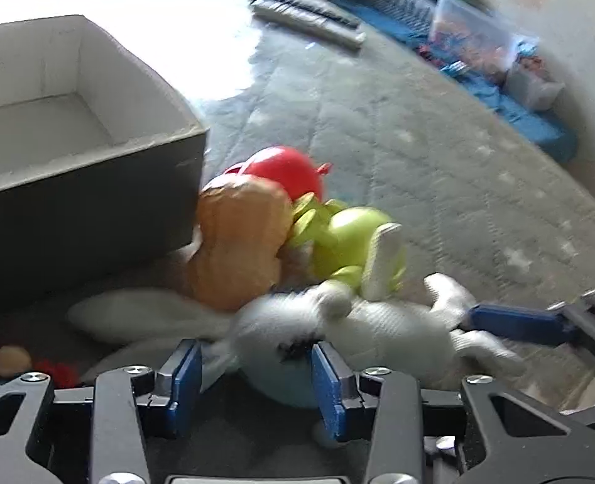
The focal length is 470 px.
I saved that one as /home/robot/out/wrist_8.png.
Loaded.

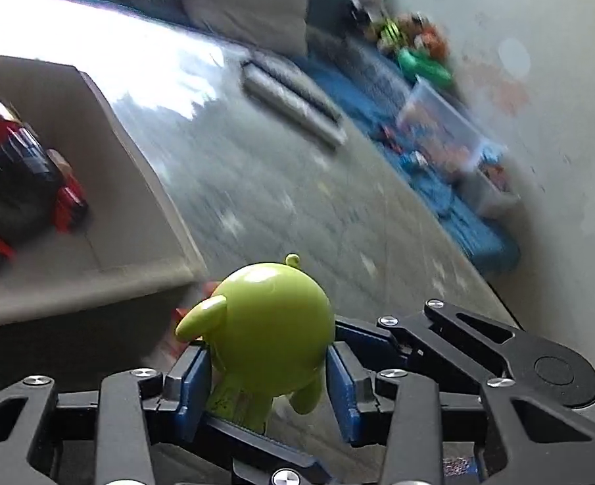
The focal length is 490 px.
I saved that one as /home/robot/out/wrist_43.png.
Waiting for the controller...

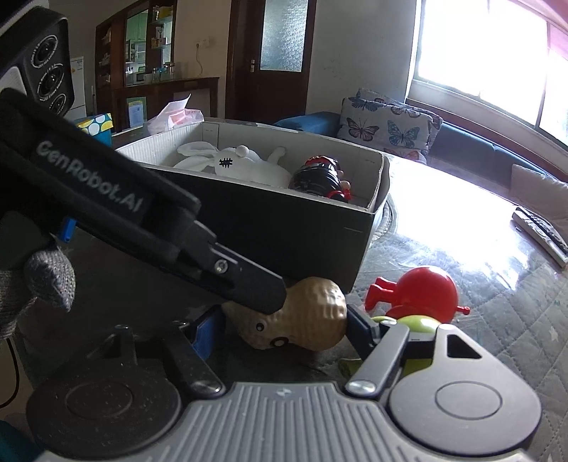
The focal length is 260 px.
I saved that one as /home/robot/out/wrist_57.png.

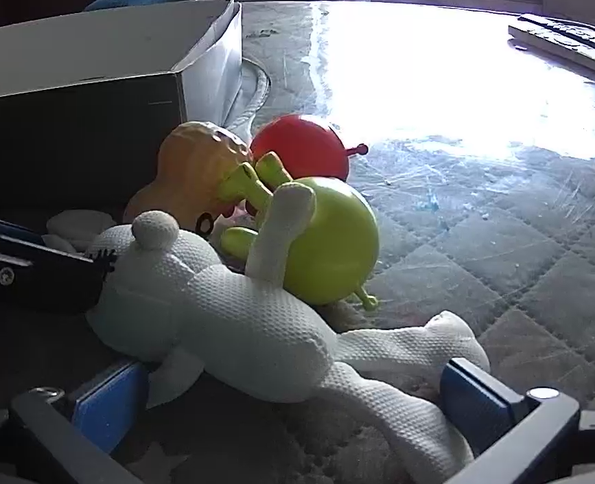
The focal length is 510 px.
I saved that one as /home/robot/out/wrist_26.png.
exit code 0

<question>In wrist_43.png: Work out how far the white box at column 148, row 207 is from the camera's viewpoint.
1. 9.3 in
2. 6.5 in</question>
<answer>1.</answer>
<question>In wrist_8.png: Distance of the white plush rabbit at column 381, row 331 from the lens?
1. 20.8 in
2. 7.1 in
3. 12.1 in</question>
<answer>2.</answer>
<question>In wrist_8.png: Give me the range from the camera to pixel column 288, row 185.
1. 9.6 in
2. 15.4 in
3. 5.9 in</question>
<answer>1.</answer>
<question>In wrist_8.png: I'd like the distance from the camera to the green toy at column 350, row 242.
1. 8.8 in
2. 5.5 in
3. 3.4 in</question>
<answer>1.</answer>
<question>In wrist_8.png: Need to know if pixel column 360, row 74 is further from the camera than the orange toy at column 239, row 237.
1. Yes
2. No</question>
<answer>1.</answer>
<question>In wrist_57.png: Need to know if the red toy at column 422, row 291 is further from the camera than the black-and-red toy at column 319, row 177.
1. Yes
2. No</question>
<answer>2.</answer>
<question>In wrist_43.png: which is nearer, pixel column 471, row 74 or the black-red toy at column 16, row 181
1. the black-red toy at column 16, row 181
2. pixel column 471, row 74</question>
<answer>1.</answer>
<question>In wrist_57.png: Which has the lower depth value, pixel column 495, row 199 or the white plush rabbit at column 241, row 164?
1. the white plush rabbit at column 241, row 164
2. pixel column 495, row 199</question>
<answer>1.</answer>
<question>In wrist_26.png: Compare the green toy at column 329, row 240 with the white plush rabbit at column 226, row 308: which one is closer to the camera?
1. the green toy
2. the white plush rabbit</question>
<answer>2.</answer>
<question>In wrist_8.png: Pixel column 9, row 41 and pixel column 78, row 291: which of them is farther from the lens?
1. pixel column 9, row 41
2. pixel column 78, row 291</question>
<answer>1.</answer>
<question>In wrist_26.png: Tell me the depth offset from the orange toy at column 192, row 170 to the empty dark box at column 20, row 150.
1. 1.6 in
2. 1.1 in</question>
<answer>1.</answer>
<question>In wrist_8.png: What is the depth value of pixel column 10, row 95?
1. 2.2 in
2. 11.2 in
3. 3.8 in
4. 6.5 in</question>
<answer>2.</answer>
